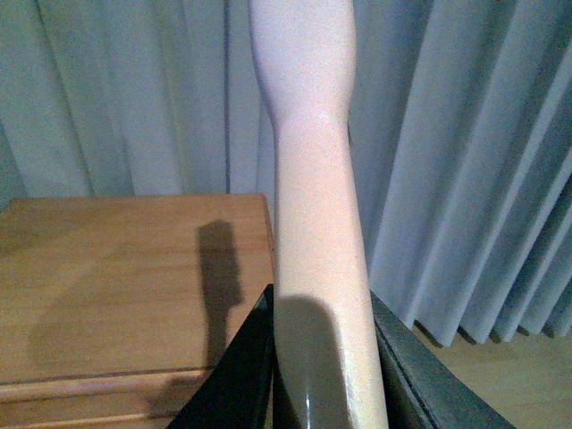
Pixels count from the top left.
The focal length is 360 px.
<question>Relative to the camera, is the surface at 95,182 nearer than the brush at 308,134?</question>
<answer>no</answer>
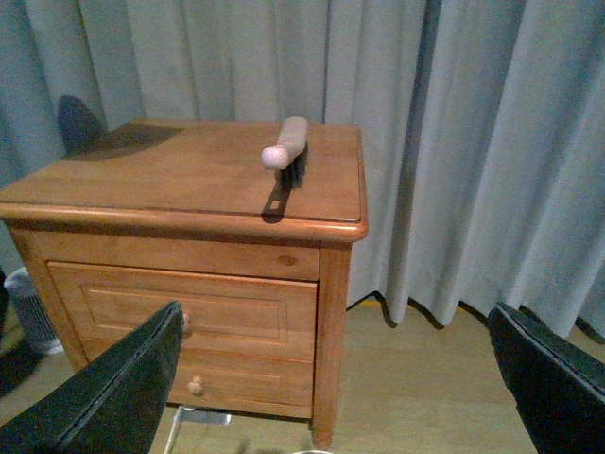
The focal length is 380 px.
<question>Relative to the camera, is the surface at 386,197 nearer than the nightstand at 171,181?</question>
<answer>no</answer>
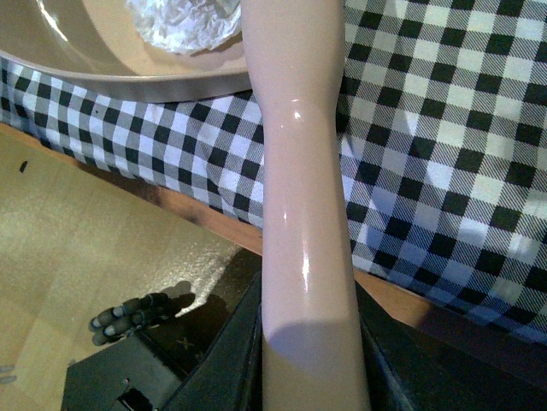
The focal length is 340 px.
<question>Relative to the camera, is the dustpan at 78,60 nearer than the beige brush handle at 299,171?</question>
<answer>no</answer>
